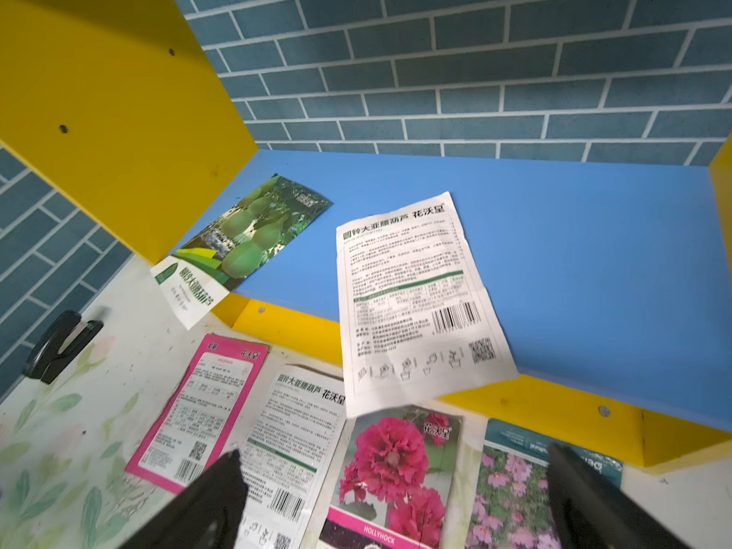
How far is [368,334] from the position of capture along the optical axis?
0.772 feet

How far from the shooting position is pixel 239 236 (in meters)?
0.342

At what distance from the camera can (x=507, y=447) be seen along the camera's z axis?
11.26 inches

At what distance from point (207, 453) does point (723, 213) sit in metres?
0.531

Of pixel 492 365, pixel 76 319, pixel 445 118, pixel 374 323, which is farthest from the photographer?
pixel 76 319

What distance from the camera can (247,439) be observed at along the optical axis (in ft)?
1.182

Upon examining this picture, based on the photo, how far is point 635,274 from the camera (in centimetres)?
20.8

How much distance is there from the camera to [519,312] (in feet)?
0.706

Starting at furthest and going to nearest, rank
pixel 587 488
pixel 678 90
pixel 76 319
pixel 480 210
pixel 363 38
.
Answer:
pixel 76 319, pixel 363 38, pixel 678 90, pixel 480 210, pixel 587 488

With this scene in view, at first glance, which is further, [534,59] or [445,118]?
[445,118]

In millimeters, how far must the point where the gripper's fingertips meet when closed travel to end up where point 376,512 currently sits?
251

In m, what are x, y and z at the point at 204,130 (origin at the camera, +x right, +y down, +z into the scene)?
(-0.185, -0.155, 0.375)

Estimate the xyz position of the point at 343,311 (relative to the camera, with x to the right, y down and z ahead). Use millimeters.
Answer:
(-17, 29, 255)

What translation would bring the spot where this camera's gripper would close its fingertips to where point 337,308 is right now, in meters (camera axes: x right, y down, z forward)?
(-0.030, -0.027, 0.168)

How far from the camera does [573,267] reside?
22.3 cm

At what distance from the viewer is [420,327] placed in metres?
0.229

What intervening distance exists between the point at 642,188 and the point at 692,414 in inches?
6.88

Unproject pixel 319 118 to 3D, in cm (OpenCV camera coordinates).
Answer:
(-8.2, -26.4, 58.0)

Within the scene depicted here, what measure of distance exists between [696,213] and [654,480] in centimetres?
21.1

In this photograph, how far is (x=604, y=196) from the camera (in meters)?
0.252

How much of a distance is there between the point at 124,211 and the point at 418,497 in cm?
38.4

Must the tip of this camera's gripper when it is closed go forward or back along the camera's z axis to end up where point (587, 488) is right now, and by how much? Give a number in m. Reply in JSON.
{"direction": "back", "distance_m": 0.030}

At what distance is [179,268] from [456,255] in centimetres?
28.4

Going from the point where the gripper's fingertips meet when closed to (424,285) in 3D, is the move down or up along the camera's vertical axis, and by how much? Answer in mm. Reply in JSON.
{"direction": "up", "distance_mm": 45}

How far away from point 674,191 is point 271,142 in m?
0.653

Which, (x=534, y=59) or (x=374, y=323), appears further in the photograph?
(x=534, y=59)

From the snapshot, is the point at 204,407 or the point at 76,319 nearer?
the point at 204,407
